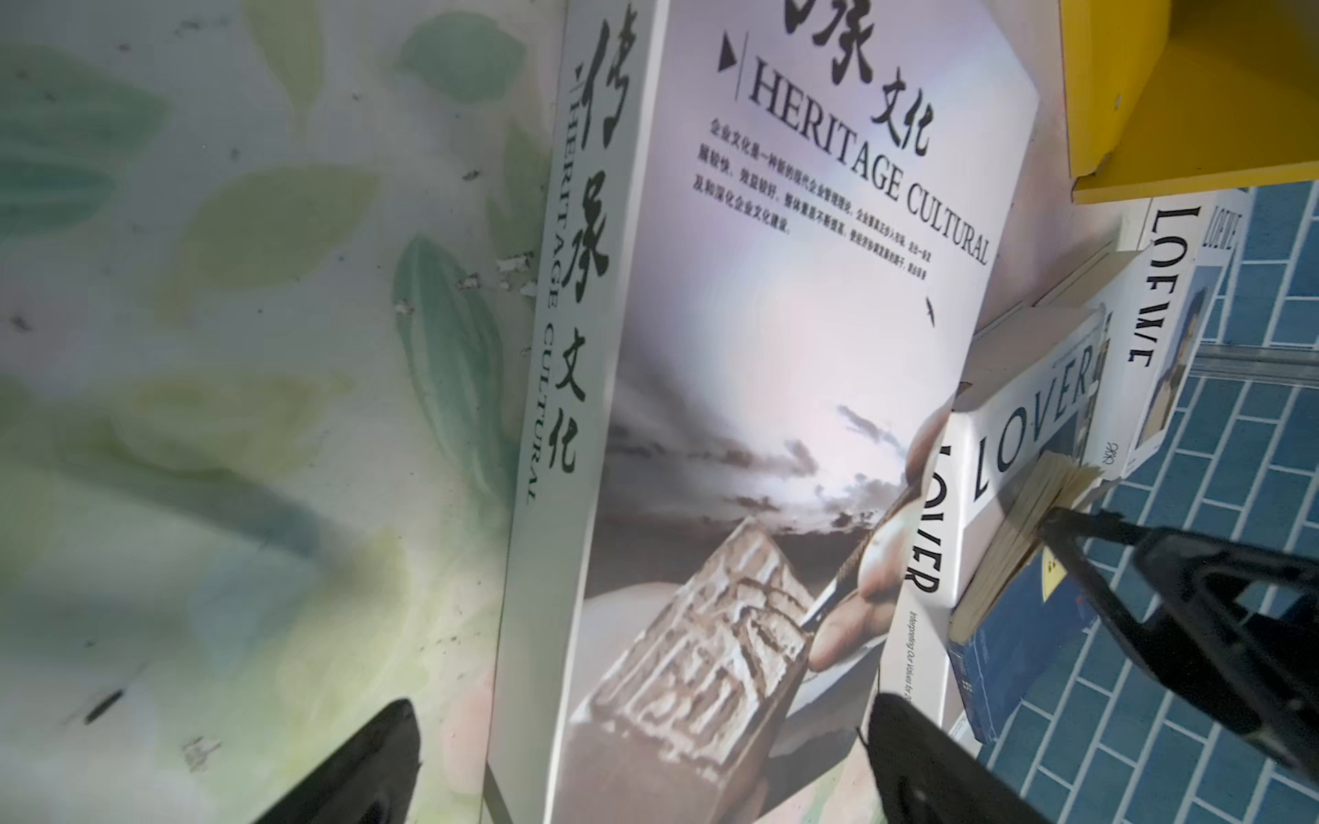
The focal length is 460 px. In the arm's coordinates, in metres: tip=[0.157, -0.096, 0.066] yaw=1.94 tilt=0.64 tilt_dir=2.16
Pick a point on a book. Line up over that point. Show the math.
Book: at (790, 150)
Where the gripper would land: (592, 663)
Offset right in the picture ≈ 0.057 m
Offset up in the picture ≈ 0.105 m
Picture right, in the arm's axes = (cos(yaw), sin(yaw)) = (cos(1.94), sin(1.94)) = (-0.361, 0.933)
Picture up, in the arm's axes = (-sin(yaw), cos(yaw)) = (-0.933, -0.361)
Move = offset right × picture right + offset up × picture up = 0.057 × (-0.361, 0.933) + 0.105 × (-0.933, -0.361) = (-0.119, 0.015) m
New position = tip + move = (0.157, -0.096) + (-0.119, 0.015) = (0.038, -0.081) m
Distance to move = √((-0.119)² + 0.015²) = 0.120 m
Already lined up (within 0.02 m)? 0.120 ≥ 0.02, so no
